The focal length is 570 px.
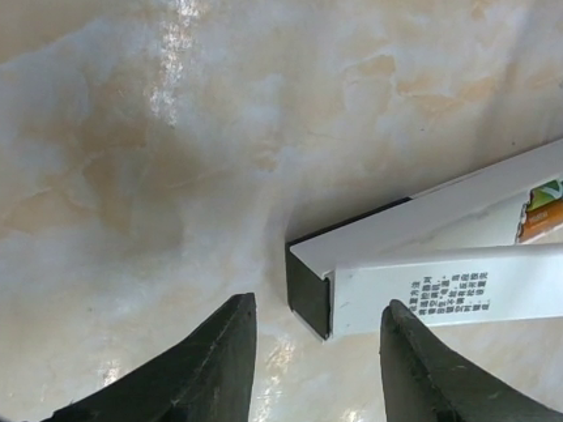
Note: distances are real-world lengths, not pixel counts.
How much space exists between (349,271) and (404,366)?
2.58 inches

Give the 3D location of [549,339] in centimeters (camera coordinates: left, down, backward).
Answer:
(-16.2, 7.7, -32.8)

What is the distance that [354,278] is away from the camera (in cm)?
16.6

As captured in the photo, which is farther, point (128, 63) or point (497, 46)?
point (497, 46)

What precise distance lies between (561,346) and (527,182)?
7.36 inches

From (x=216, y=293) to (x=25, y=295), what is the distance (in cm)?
5.4

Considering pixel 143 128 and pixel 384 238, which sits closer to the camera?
pixel 143 128

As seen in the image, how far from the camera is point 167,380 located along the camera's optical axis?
0.293 feet

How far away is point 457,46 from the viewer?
7.26 inches

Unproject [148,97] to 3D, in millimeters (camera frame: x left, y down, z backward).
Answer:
(32, -27, -138)

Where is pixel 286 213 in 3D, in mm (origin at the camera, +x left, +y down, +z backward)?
(-2, 1, -176)

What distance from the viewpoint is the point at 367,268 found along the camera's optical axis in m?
0.165

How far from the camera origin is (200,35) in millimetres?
139

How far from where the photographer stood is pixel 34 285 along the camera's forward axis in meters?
0.143

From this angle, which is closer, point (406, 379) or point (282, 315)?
point (406, 379)

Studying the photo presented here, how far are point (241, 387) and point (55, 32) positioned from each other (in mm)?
84

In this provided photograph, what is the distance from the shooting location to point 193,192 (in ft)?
0.512

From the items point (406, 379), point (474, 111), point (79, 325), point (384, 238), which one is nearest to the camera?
point (406, 379)

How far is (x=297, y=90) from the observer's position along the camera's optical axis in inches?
6.26

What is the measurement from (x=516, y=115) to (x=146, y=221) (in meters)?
0.148

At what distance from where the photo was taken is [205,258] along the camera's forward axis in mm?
167

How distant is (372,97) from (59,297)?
0.349ft

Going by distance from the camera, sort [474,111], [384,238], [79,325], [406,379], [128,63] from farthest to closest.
1. [474,111]
2. [384,238]
3. [79,325]
4. [128,63]
5. [406,379]
